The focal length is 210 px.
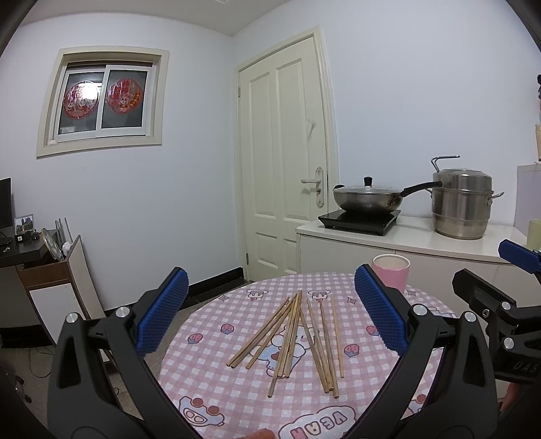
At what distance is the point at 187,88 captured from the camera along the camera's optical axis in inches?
56.63

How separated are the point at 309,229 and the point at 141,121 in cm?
147.0

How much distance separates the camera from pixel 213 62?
1560mm

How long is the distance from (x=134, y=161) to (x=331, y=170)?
1.337 m

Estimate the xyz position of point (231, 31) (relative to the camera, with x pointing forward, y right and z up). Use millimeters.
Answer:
(1552, -420, 1827)

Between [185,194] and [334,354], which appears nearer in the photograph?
[334,354]

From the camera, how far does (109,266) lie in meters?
1.117

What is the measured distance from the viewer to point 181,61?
134.4 cm

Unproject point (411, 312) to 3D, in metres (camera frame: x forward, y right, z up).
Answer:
(0.062, 0.056, -0.042)

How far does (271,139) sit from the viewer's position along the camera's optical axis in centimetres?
151.3

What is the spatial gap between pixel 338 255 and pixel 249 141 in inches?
50.42

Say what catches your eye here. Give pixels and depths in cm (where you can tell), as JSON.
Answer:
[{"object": "pink cup", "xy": [392, 272], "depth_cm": 32.6}, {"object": "round table", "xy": [216, 398]}]

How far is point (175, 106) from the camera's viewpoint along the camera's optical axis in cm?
139.5

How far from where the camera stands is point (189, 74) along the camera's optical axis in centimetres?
142.8

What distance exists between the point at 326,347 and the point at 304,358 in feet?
0.140

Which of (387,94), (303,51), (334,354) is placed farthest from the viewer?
(303,51)

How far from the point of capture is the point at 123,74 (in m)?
1.083

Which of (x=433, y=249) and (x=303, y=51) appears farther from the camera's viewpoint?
(x=303, y=51)
